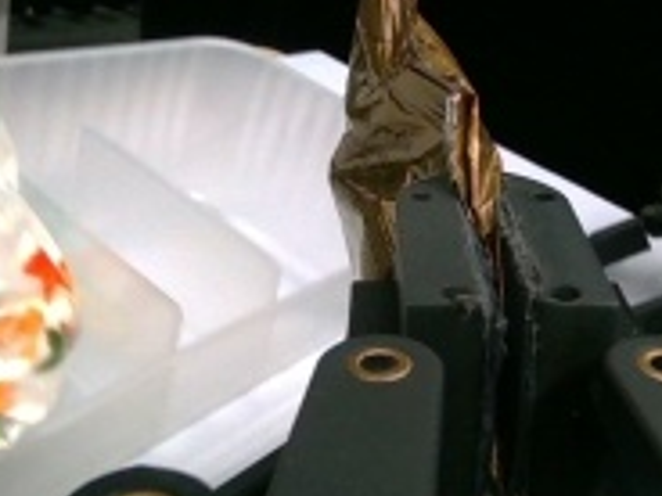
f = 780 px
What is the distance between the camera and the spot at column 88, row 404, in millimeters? 240 mm
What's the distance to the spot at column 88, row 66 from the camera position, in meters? 0.350 m
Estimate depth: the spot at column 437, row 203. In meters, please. 0.103 m
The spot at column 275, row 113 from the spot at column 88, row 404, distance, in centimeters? 20.1 cm
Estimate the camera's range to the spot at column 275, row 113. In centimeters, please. 39.9 cm
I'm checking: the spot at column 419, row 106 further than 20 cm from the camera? No
